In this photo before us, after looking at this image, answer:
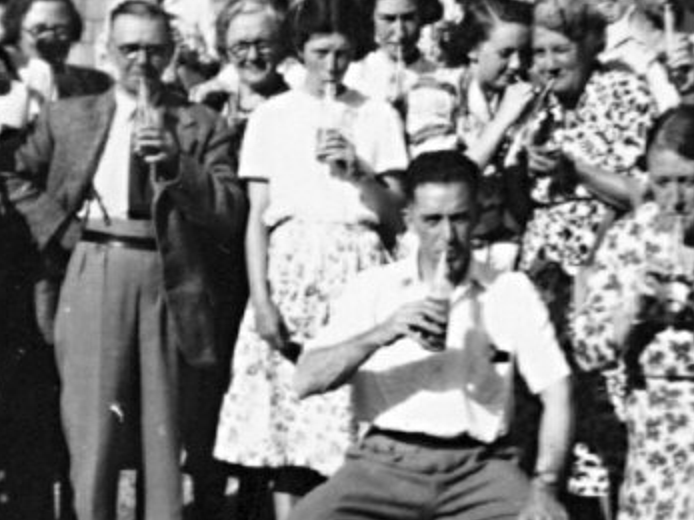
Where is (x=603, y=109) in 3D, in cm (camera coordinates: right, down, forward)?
(81, -48, 640)

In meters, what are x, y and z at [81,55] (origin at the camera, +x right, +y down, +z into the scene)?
(-1.57, -1.21, 11.93)

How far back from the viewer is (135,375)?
6164 mm

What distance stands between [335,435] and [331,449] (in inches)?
1.8

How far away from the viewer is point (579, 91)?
6477mm

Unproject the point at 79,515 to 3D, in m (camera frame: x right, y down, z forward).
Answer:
(-0.81, 0.77, 6.11)

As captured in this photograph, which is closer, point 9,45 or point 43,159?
point 43,159

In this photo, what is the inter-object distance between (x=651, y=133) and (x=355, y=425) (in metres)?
1.29

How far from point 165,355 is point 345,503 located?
0.74m

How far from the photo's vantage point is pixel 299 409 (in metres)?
6.29

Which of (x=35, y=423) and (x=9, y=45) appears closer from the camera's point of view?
(x=35, y=423)

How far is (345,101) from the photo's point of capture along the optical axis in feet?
21.0

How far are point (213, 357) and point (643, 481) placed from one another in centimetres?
136

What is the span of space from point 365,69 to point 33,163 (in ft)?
4.15

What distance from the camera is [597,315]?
5.85 m

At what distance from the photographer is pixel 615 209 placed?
21.0 ft

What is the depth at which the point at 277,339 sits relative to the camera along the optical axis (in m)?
6.24

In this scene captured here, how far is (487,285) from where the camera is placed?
5.90m

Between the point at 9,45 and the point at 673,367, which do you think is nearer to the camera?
the point at 673,367

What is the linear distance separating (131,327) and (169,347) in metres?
0.14

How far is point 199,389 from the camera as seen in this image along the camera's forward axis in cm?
639
